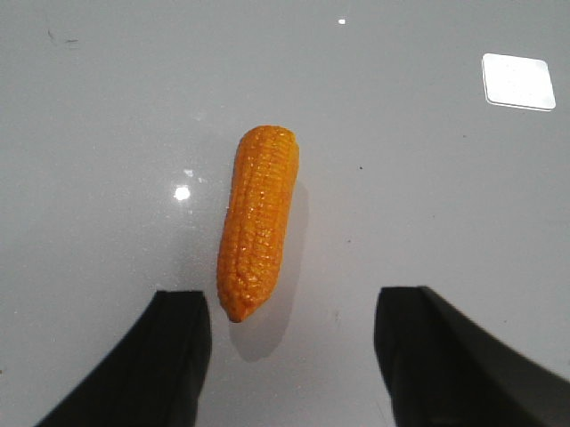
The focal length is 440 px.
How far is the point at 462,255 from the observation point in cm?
30.5

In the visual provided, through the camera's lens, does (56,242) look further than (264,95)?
No

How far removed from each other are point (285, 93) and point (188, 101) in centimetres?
8.2

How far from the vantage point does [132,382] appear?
7.5 cm

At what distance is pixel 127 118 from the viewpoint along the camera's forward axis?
1.158 feet

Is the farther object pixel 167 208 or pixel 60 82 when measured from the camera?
pixel 60 82

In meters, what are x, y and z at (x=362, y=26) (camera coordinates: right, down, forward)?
(0.077, -0.171, 0.426)

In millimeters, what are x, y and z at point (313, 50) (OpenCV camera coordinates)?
(29, -141, 405)

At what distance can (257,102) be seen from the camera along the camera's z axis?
0.37 metres

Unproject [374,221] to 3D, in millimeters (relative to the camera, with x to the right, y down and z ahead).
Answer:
(66, 13, 315)

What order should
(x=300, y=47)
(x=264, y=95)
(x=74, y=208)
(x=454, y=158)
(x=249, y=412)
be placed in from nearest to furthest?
(x=249, y=412) → (x=74, y=208) → (x=454, y=158) → (x=264, y=95) → (x=300, y=47)

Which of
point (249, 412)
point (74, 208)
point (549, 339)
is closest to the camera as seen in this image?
point (249, 412)

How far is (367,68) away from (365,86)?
0.02 metres

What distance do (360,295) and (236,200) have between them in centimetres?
10.2

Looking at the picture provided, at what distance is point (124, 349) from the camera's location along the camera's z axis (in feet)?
0.27

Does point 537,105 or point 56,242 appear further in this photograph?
point 537,105

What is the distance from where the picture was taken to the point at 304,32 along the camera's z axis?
1.369 ft

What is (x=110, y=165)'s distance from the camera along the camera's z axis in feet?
1.08

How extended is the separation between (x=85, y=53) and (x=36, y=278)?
0.21 metres

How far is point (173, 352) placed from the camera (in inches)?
3.22

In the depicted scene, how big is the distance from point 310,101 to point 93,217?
19.4cm

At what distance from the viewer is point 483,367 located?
73 mm

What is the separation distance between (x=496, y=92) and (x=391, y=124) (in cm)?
10.5
